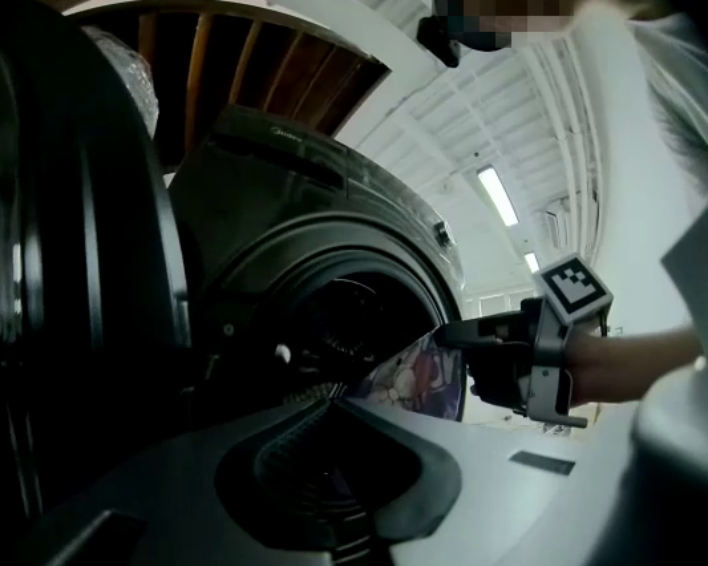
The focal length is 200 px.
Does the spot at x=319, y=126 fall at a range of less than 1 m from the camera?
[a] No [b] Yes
[a]
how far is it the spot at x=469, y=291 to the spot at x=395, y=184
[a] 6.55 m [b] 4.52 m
[a]
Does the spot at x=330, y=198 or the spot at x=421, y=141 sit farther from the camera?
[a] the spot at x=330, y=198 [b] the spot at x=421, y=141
[b]
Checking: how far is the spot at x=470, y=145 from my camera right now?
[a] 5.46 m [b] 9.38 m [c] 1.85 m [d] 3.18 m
[c]
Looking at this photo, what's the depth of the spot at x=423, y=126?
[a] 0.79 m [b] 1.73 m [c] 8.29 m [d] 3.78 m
[b]
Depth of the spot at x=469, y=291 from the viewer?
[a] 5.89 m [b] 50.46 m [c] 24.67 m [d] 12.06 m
[a]
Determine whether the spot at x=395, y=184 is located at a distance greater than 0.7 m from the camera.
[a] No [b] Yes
[a]
